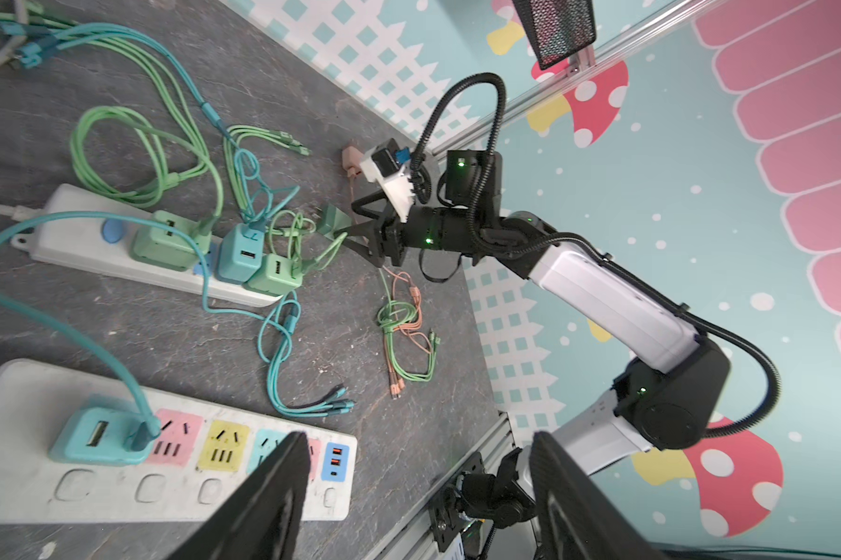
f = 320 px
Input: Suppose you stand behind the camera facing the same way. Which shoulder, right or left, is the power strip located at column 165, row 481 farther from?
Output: right
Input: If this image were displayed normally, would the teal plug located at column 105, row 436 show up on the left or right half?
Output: left
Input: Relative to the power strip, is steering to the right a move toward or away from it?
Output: away from
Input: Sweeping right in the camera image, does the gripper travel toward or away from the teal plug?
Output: away from
